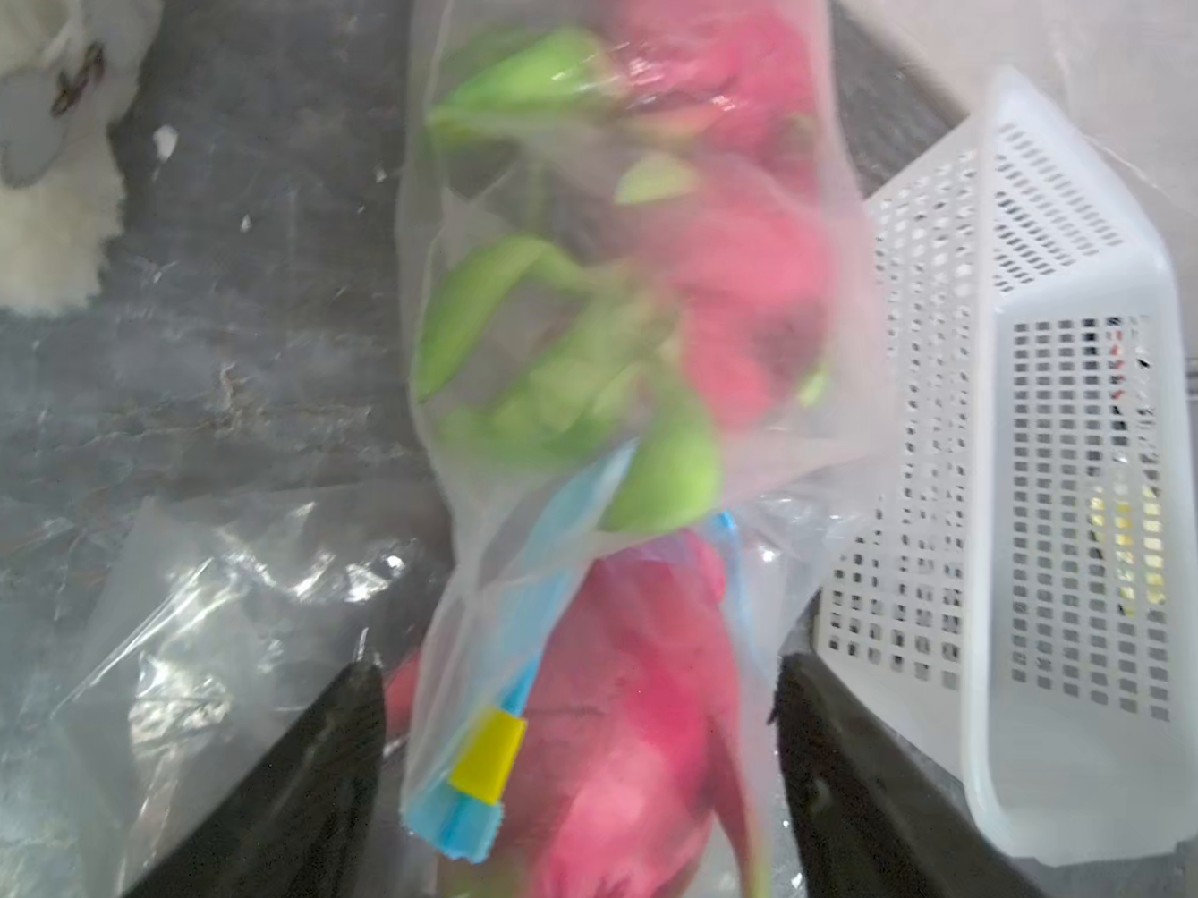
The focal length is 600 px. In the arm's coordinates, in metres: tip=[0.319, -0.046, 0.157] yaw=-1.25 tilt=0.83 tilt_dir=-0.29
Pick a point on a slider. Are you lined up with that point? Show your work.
Slider: pixel (487, 751)
Spot straight below the gripper: (582, 698)
Gap right in the picture ≈ -0.006 m
Gap up in the picture ≈ -0.014 m
Picture right, in the arm's axes = (cos(yaw), sin(yaw)) = (cos(-1.25), sin(-1.25)) = (0.315, -0.949)
Picture up, in the arm's axes = (-sin(yaw), cos(yaw)) = (0.949, 0.315)
Move = gap right × picture right + gap up × picture up = -0.006 × (0.315, -0.949) + (-0.014) × (0.949, 0.315) = (-0.015, 0.001) m
Target = tip + move = (0.319, -0.046) + (-0.015, 0.001) = (0.304, -0.045) m
Distance to move = √((-0.015)² + 0.001²) = 0.015 m
Lined up (within 0.02 m)? 0.015 < 0.02, so yes
